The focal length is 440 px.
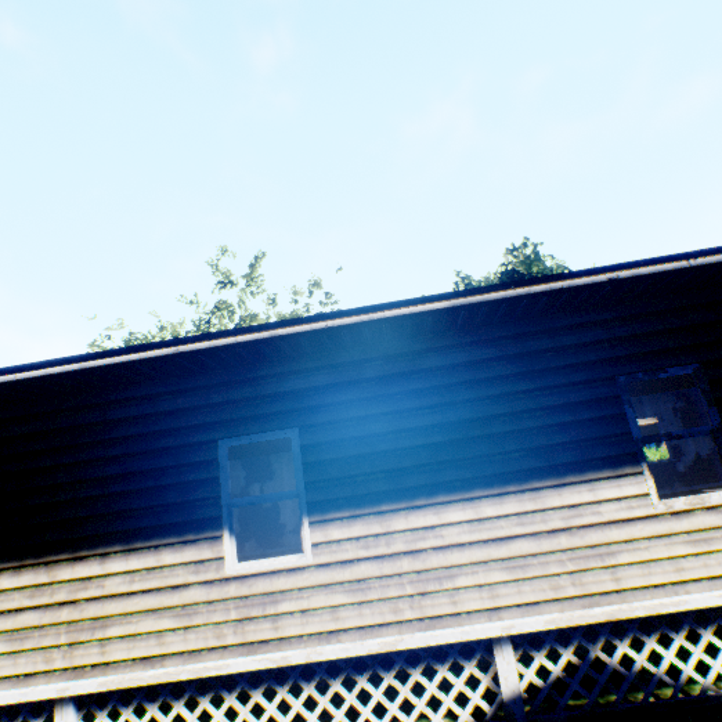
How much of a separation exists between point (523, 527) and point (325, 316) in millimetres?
3306

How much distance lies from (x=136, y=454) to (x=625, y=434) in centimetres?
606

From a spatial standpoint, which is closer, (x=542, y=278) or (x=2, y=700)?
(x=542, y=278)

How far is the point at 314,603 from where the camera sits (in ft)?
16.6

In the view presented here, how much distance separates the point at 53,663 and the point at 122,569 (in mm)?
1242

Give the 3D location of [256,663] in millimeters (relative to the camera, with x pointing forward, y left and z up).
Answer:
(4859, 1155, -3348)

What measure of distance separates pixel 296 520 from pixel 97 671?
10.0 metres

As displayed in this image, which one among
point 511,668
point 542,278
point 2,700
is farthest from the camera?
point 2,700

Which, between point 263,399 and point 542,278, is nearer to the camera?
point 542,278

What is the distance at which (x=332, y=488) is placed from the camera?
17.6 feet

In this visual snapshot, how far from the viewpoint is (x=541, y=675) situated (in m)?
5.65

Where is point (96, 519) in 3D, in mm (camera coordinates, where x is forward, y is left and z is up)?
(5558, 3297, -1980)

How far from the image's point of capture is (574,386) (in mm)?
5372

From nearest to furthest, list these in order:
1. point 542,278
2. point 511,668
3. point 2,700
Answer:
point 542,278 < point 511,668 < point 2,700

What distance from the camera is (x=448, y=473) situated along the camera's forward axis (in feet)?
17.3

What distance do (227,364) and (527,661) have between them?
586 centimetres

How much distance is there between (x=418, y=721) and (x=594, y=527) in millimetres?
3045

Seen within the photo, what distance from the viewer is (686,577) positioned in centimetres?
473

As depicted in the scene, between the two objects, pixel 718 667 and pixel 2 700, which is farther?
pixel 2 700

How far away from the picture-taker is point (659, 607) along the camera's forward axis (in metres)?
4.59

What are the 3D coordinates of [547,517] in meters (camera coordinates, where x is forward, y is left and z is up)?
(5.03, -2.15, -1.82)

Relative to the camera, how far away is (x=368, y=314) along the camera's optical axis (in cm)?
457

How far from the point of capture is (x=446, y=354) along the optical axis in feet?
18.5
